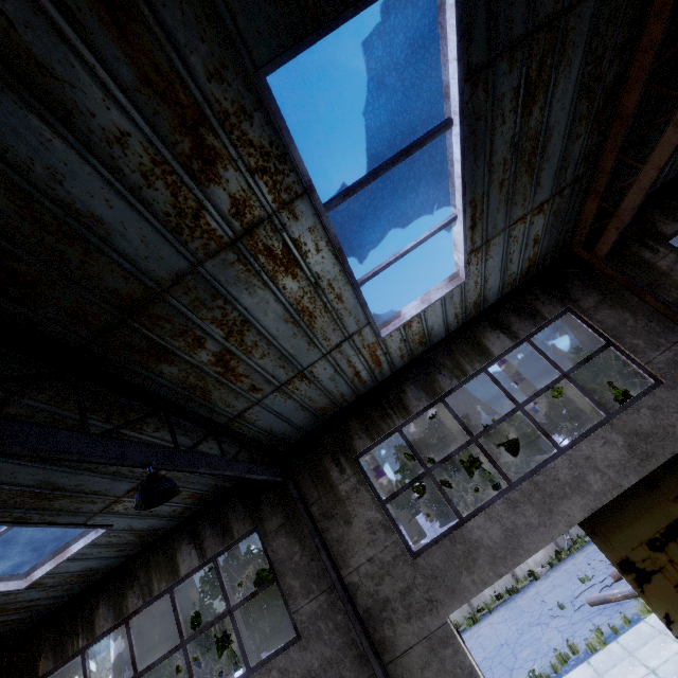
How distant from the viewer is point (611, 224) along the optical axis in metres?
6.38

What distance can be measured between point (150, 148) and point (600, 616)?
17.1 meters

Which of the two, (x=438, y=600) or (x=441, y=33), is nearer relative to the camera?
(x=441, y=33)

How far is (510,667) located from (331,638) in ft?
34.9

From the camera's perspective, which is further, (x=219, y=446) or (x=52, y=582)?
(x=52, y=582)

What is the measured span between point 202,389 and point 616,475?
6943 mm

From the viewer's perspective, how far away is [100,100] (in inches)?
94.3

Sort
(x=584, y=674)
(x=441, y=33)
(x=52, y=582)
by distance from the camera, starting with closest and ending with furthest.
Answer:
(x=441, y=33), (x=52, y=582), (x=584, y=674)

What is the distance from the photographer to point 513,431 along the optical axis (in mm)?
26984

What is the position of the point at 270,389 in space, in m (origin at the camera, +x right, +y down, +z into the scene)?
(-1.16, 0.86, 5.77)

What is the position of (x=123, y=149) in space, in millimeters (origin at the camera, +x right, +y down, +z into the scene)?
(-1682, -1475, 2645)

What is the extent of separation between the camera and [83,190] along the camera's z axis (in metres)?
2.70

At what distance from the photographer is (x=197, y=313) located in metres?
4.00

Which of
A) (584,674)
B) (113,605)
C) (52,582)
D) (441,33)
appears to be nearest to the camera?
(441,33)

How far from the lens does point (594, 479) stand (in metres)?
5.83

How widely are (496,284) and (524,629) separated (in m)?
15.0

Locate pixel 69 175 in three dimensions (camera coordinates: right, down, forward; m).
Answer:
(-2.06, -1.25, 2.59)

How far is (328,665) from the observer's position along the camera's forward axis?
228 inches

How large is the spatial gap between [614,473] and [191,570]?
8293 millimetres

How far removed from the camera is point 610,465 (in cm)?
585

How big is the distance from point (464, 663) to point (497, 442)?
20.6 metres

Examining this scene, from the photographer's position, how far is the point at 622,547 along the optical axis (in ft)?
18.2

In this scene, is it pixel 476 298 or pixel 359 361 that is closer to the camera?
pixel 359 361
